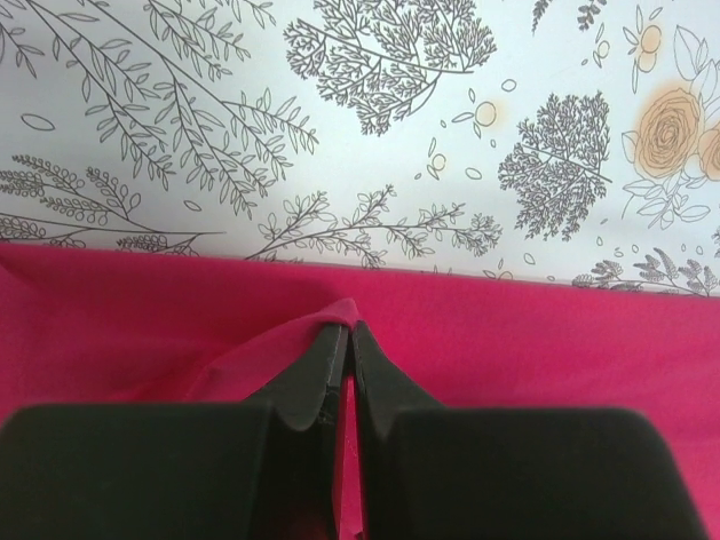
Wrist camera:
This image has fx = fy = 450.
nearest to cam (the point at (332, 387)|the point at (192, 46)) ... the point at (332, 387)
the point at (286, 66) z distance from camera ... 142 millimetres
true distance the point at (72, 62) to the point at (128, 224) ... 48 millimetres
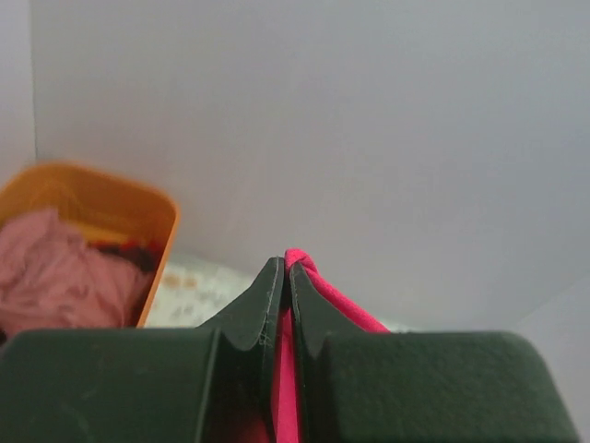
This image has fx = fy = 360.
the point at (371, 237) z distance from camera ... 778 millimetres
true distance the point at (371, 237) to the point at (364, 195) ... 111 millimetres
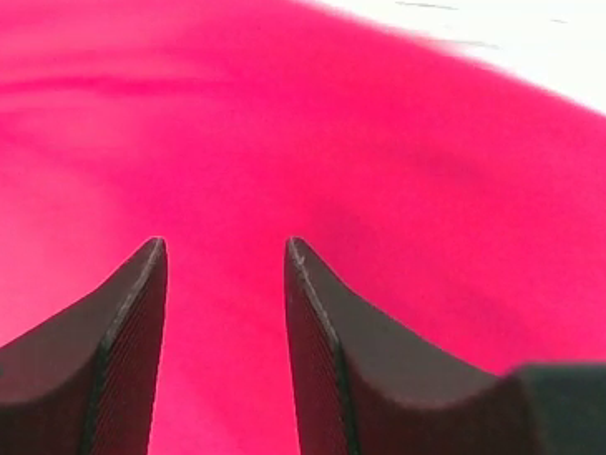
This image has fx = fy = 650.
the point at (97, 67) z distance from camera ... 210 millimetres
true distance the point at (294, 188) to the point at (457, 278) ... 54 millimetres
